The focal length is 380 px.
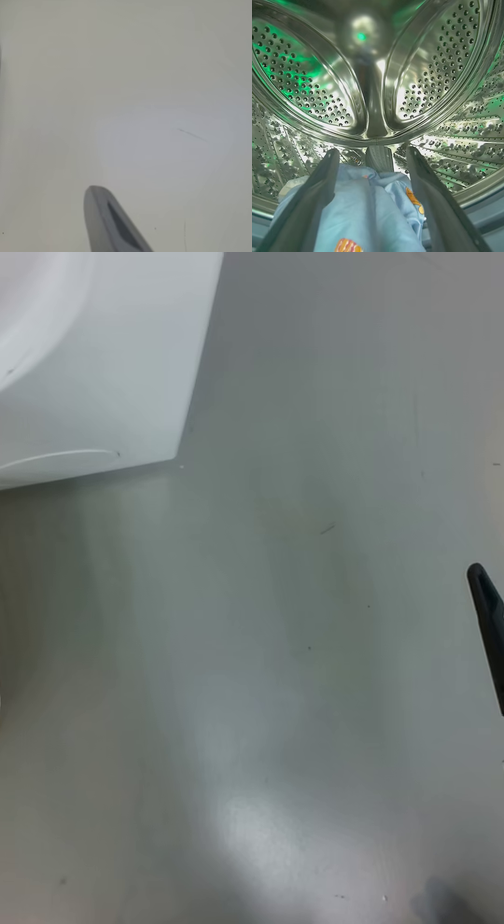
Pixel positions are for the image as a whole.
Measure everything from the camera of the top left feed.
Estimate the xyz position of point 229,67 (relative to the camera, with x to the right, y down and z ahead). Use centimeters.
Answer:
(14.0, -8.3, 61.9)

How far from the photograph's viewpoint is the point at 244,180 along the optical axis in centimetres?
48.9

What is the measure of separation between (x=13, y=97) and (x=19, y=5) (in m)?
0.28

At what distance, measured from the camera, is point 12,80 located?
2.067 feet

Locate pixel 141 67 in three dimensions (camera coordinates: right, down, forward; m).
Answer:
(0.020, -0.091, 0.633)

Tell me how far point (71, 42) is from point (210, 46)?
0.22 meters

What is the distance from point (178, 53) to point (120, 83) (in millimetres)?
106

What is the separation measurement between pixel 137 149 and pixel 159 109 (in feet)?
0.25

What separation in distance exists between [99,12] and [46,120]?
28.0 cm

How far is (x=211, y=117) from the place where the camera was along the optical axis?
55.6 cm

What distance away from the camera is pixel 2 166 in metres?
0.51

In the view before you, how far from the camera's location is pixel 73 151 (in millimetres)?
524

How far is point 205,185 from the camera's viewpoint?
1.591 ft

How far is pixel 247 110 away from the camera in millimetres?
562

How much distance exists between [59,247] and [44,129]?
188 millimetres

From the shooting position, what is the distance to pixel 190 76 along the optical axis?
613 mm

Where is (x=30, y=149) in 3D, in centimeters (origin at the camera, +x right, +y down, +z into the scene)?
(-13.0, 3.3, 52.9)

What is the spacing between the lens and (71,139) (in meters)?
0.54
